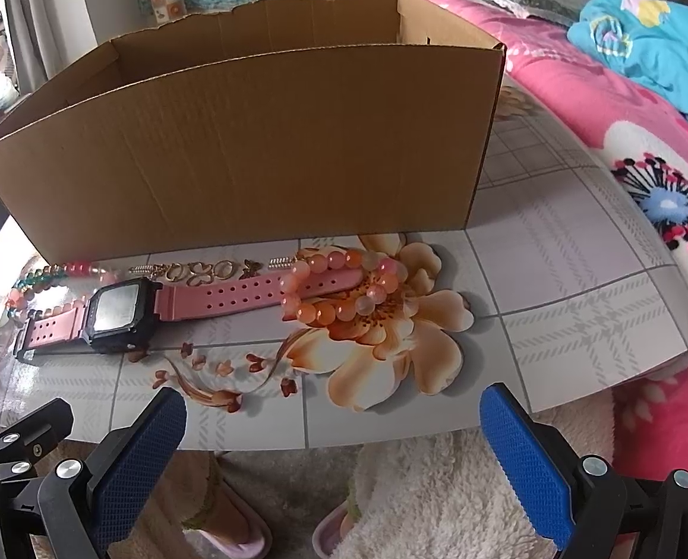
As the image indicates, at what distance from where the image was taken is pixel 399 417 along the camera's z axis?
146mm

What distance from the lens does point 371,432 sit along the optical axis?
0.142 metres

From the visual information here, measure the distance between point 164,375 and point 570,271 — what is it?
0.223 meters

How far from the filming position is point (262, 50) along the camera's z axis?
0.325 meters

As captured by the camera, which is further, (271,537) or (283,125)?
(271,537)

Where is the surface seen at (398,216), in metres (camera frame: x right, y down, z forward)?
(0.031, -0.036, 0.203)

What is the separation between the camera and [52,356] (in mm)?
167

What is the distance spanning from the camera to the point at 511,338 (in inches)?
6.47

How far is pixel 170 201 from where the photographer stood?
0.597 ft

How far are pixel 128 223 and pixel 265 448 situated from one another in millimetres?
152

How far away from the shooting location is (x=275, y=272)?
0.647 feet

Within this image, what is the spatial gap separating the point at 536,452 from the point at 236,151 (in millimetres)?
168

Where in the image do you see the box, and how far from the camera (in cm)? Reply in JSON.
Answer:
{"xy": [265, 150], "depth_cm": 16.4}

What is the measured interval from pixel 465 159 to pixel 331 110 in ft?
0.234

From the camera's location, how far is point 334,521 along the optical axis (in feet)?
1.589

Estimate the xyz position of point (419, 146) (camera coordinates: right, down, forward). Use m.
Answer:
(0.036, -0.064, 0.165)

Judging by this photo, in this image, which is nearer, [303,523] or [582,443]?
[582,443]

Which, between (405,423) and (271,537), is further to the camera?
(271,537)
